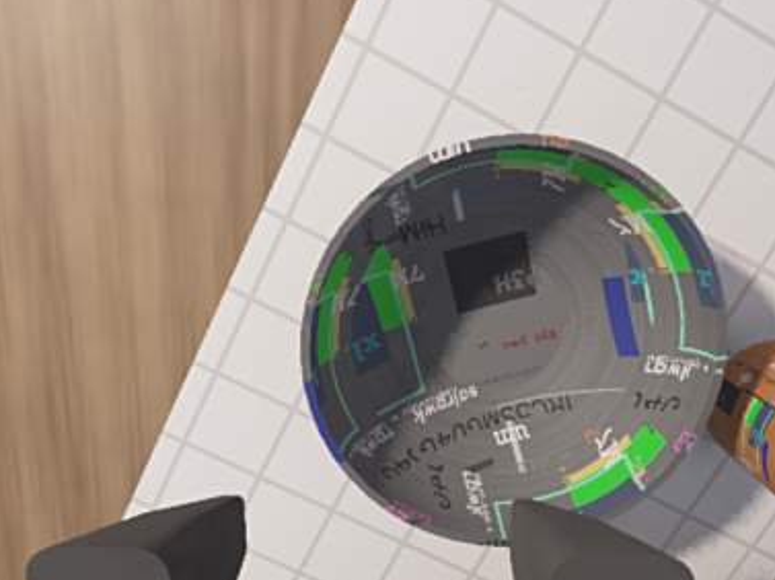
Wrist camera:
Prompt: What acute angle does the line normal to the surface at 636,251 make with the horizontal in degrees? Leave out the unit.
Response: 40

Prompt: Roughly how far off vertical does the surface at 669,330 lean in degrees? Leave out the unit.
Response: 34

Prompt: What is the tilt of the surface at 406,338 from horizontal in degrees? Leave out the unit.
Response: 33

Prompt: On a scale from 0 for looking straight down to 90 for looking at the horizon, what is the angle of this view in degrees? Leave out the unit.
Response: 10

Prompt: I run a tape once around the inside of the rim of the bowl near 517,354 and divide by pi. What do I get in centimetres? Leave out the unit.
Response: 13.4

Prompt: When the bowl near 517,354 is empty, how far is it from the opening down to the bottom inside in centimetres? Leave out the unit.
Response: 5.0

